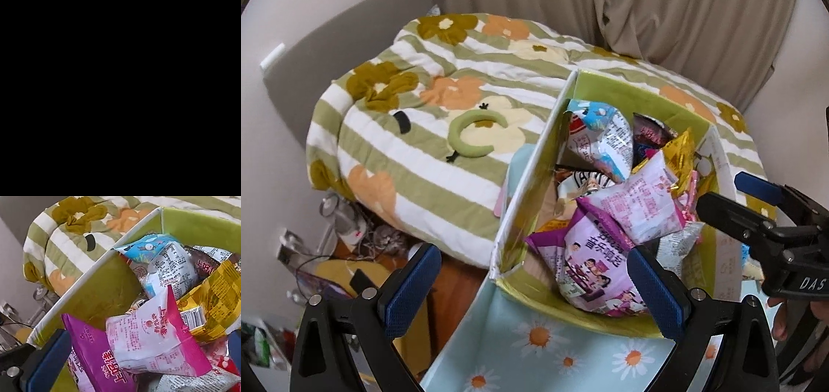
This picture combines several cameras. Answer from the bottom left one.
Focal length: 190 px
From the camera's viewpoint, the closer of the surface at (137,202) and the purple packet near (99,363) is the purple packet near (99,363).
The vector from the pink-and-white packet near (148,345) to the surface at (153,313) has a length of 3 cm.
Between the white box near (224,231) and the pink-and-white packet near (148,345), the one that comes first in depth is the pink-and-white packet.
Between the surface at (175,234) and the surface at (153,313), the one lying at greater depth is the surface at (175,234).
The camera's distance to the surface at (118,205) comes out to 89 cm.
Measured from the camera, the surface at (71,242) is 84 cm away.
